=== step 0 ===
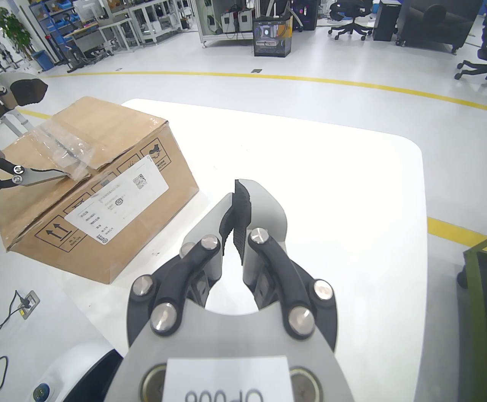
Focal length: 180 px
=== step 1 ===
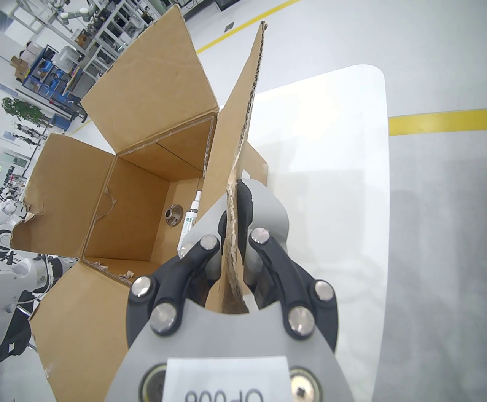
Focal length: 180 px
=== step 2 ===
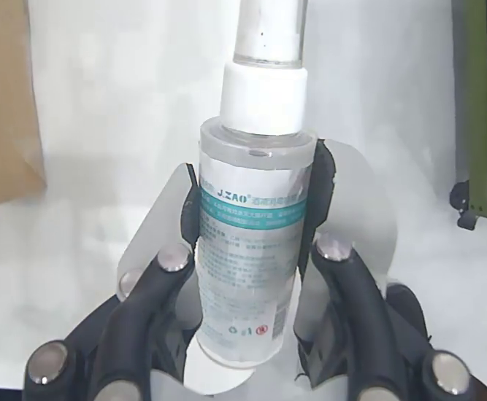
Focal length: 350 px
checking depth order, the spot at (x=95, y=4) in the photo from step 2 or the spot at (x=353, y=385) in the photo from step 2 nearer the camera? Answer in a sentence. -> Looking at the spot at (x=95, y=4) in the photo from step 2 and the spot at (x=353, y=385) in the photo from step 2, the camera sits closer to the spot at (x=353, y=385) in the photo from step 2.
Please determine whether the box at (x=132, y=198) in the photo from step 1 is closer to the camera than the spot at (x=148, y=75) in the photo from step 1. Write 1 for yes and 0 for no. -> 0
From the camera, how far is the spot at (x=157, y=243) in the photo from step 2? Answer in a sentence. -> The spot at (x=157, y=243) in the photo from step 2 lies at roughly 0.10 m from the camera.
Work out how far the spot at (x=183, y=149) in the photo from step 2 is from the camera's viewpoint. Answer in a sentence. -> The photo places the spot at (x=183, y=149) in the photo from step 2 at a depth of 0.26 m.
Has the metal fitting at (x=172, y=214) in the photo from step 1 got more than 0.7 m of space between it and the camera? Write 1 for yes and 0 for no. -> 0
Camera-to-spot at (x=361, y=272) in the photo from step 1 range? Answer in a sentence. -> Relative to the camera, the spot at (x=361, y=272) in the photo from step 1 sits at a depth of 0.22 m.
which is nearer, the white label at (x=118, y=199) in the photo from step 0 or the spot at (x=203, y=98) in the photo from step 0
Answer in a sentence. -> Of the two, the white label at (x=118, y=199) in the photo from step 0 and the spot at (x=203, y=98) in the photo from step 0, the one nearest the camera is the white label at (x=118, y=199) in the photo from step 0.
